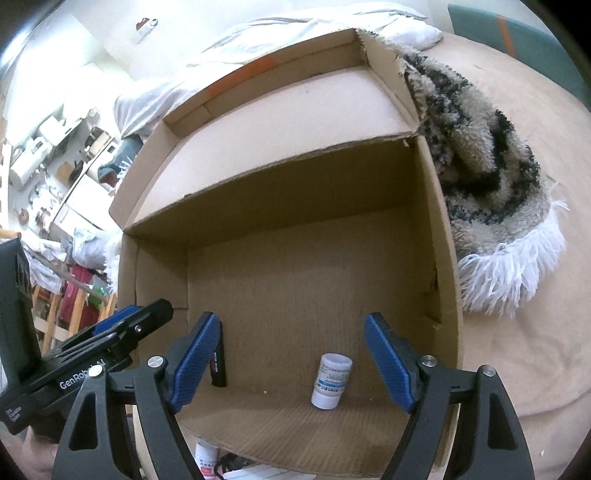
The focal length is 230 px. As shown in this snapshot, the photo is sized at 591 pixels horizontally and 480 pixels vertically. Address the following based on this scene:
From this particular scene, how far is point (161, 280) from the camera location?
9.59 inches

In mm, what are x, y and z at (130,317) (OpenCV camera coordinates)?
(-113, 43, 123)

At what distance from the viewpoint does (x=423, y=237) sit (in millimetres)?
140

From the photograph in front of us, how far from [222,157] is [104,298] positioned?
1638mm

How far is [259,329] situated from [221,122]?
9.15 inches

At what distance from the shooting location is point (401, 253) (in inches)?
7.17

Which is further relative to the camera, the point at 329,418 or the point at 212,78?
the point at 212,78

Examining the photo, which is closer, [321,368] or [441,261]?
[441,261]

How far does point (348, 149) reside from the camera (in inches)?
4.33

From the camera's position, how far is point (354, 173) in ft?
0.44

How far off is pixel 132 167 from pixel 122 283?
143 mm

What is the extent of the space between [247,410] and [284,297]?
118mm

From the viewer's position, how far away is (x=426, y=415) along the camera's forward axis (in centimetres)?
4.5

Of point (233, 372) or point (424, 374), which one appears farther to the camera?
point (233, 372)

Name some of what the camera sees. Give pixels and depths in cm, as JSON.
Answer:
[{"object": "small white pill bottle", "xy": [330, 380], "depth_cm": 16.4}, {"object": "battery", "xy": [218, 363], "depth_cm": 23.1}, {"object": "box floor", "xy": [295, 280], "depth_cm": 21.9}]

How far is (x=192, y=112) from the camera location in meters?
0.25

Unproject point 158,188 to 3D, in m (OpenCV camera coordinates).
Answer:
(-0.142, -0.071, 0.200)

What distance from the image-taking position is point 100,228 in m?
1.84
